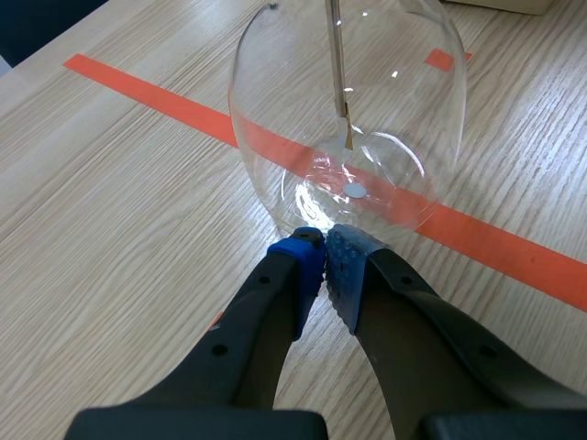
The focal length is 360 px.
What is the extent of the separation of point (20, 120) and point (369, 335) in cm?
35.1

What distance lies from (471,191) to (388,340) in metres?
0.112

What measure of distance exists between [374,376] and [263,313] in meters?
0.083

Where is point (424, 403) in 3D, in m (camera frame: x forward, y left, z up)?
(0.078, -0.028, -0.039)

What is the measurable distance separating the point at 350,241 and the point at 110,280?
0.147 m

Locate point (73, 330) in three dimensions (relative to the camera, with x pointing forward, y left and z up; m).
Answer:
(0.183, 0.114, -0.053)

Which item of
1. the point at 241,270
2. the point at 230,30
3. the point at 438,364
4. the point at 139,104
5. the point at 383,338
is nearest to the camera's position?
the point at 438,364

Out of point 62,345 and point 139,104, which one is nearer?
point 62,345

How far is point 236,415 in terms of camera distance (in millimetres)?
46

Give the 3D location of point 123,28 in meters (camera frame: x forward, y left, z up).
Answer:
(0.358, 0.174, 0.200)

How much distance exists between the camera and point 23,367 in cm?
17.8

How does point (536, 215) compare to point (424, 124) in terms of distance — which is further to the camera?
point (424, 124)

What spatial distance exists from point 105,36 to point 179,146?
214 mm

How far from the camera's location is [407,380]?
0.280 feet

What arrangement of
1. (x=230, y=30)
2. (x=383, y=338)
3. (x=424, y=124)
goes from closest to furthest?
(x=383, y=338), (x=424, y=124), (x=230, y=30)

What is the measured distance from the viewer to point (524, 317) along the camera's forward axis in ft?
0.456

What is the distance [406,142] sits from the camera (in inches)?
7.68

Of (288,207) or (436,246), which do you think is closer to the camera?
(436,246)

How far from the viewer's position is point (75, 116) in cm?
28.9

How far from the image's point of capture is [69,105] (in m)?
0.301

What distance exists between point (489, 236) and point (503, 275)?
0.063 ft

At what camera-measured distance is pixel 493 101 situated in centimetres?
20.1

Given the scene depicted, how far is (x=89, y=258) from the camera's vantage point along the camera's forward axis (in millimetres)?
206
